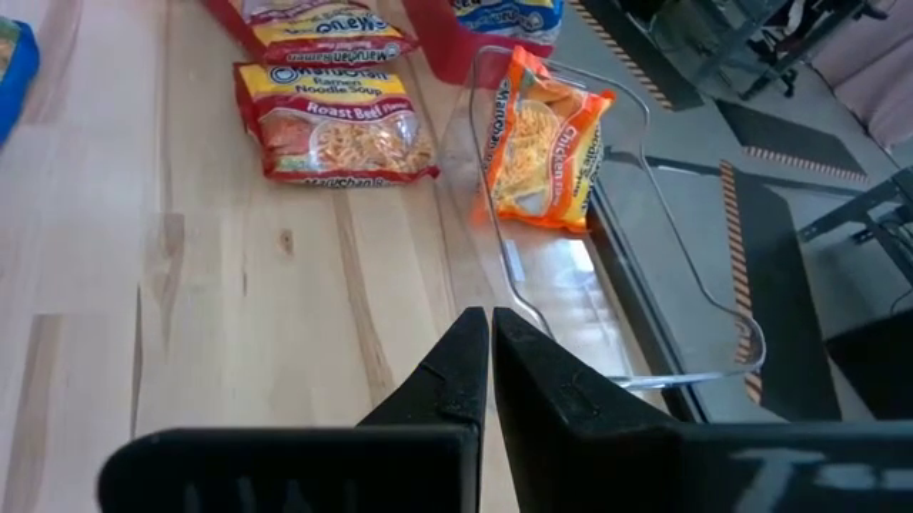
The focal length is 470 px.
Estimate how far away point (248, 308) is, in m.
0.279
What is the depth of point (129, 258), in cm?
26.5
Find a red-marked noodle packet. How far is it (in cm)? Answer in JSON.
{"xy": [331, 120], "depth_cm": 34.1}
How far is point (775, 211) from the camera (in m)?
2.530
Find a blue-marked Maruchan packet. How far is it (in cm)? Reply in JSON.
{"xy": [521, 22], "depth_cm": 43.7}
